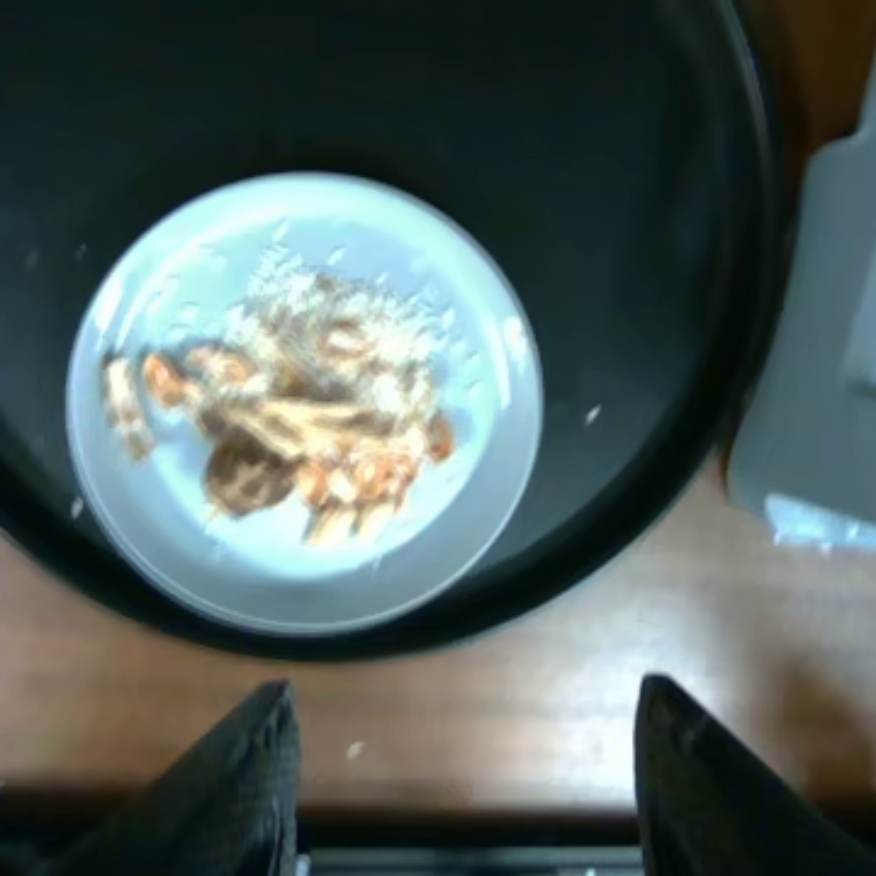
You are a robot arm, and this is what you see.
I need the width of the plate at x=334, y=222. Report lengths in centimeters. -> ~19.0cm
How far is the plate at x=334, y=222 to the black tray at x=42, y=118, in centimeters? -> ~11.3cm
